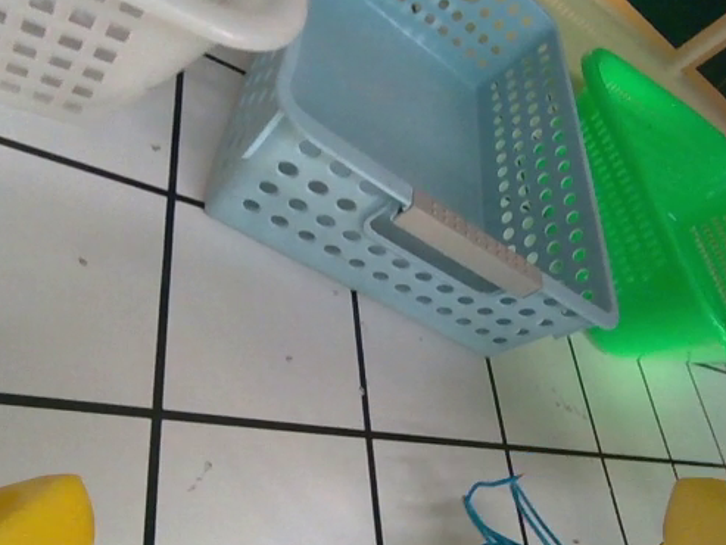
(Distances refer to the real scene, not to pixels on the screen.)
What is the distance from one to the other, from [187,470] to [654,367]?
42.5 centimetres

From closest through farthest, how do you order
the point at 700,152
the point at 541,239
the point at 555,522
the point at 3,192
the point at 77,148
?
the point at 3,192 < the point at 77,148 < the point at 555,522 < the point at 541,239 < the point at 700,152

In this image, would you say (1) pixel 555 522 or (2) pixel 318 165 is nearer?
(2) pixel 318 165

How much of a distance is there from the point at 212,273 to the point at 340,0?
0.871 ft

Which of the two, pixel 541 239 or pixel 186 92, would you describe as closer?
pixel 186 92

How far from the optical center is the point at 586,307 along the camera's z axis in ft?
0.922

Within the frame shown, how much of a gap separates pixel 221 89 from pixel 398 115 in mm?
137

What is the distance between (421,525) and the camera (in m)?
0.264

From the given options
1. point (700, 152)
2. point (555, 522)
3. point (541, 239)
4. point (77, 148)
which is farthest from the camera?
point (700, 152)

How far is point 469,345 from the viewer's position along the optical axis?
13.30 inches

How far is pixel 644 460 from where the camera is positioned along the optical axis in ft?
1.359

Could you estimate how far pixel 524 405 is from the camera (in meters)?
0.354

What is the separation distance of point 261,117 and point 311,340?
104 mm

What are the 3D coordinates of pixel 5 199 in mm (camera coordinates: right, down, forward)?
(-131, -27, 214)

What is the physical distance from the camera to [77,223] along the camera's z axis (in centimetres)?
22.7

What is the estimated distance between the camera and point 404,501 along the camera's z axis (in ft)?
0.867

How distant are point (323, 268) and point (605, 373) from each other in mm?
263

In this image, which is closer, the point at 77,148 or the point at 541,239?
the point at 77,148

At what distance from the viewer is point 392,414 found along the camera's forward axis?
0.284 metres

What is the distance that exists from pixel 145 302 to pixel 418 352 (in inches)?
5.84

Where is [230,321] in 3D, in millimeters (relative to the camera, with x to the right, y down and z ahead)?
(-57, 21, 250)

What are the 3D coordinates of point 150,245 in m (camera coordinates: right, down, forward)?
(-0.088, -0.011, 0.243)

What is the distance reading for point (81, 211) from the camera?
0.231 meters
